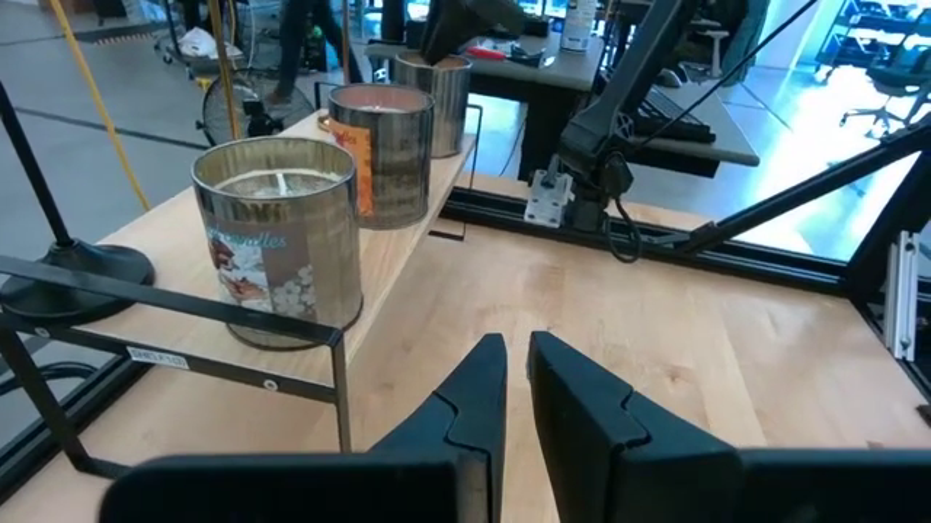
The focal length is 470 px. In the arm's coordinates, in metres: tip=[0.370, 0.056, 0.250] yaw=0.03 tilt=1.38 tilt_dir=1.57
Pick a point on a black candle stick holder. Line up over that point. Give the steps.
Black candle stick holder: pixel (50, 304)
Spot straight below the gripper: below the picture
Gap right in the picture ≈ -0.218 m
Gap up in the picture ≈ 0.112 m
Picture right, in the arm's axes = (cos(yaw), sin(yaw)) = (cos(0.03), sin(0.03)) = (1.000, 0.030)
Picture up, in the arm's axes = (-sin(yaw), cos(yaw)) = (-0.030, 1.000)
Move = gap right · picture right + gap up · picture up = -0.218 · (1.000, 0.030) + 0.112 · (-0.030, 1.000) = (-0.221, 0.105) m
Goal = tip + move = (0.370, 0.056) + (-0.221, 0.105) = (0.149, 0.161) m
Length of the move = √((-0.221)² + 0.105²) = 0.245 m
Lined up before moving (within 0.02 m)? 0.245 ≥ 0.02, so no
